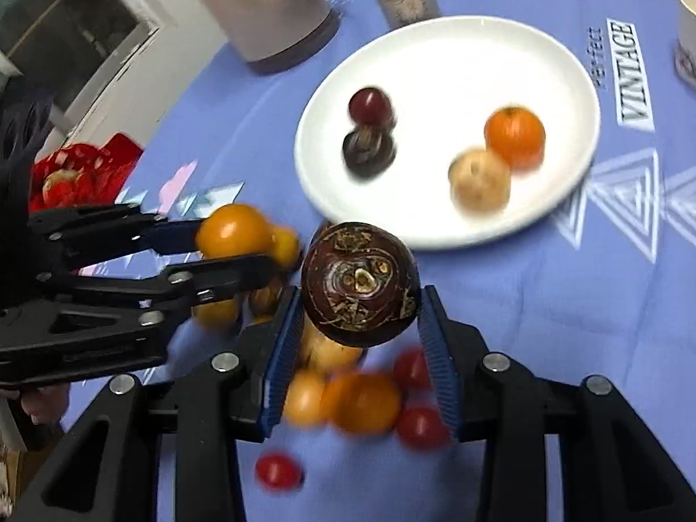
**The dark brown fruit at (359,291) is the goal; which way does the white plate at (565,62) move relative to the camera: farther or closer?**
closer

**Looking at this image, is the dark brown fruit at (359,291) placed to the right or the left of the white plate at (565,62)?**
left

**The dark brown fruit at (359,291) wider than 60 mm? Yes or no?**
no

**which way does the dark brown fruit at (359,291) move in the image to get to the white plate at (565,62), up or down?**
up

